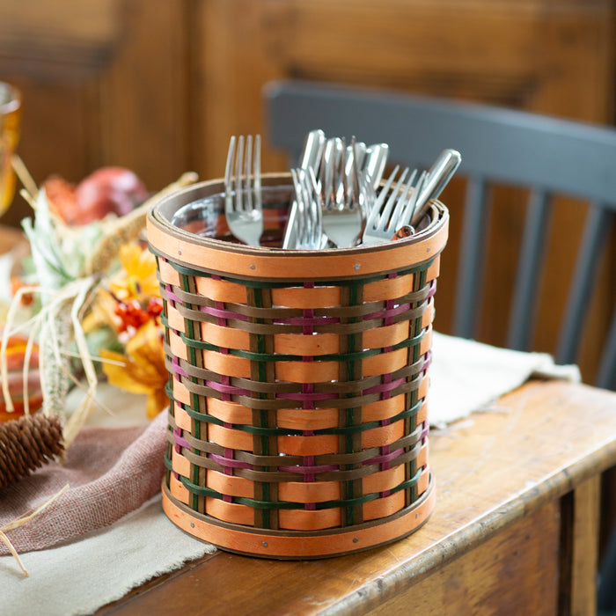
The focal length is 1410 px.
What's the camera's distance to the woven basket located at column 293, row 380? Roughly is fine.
I'd say 82 centimetres.

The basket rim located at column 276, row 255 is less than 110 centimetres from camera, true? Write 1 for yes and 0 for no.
1

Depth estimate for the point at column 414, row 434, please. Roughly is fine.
87 centimetres, roughly.

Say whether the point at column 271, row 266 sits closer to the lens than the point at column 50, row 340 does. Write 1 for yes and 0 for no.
1

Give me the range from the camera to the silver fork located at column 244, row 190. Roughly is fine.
Approximately 94 centimetres.

